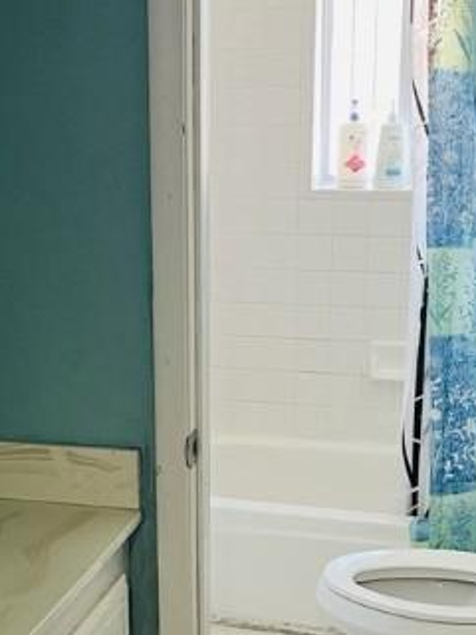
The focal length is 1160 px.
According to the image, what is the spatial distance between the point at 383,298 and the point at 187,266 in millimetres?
1974

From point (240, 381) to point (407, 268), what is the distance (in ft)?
2.14

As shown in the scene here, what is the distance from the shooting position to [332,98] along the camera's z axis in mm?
3731

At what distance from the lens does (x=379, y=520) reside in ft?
10.6

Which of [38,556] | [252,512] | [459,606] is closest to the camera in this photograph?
[38,556]

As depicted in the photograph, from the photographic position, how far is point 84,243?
70.3 inches

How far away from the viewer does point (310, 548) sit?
3172mm

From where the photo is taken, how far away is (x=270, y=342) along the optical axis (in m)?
3.79

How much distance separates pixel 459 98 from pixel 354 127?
0.50 meters

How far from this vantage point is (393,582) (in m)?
2.70

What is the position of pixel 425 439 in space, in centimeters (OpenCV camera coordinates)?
(53, 35, 331)

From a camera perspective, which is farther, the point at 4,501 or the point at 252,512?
the point at 252,512

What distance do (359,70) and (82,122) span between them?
6.94 feet

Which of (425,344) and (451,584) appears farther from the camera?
(425,344)

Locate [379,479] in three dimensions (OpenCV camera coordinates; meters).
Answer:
(0.45, 0.52, 3.70)

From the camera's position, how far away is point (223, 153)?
12.3 ft

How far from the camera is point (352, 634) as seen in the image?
2.49m

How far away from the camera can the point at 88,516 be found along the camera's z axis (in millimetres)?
1804

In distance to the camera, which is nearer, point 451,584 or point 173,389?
point 173,389

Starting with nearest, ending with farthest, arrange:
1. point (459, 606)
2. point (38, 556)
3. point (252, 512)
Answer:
point (38, 556) → point (459, 606) → point (252, 512)

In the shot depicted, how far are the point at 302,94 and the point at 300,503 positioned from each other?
4.15 feet

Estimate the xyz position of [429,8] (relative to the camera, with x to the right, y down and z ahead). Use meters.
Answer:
(0.52, -0.82, 3.33)

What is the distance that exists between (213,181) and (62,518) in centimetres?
209
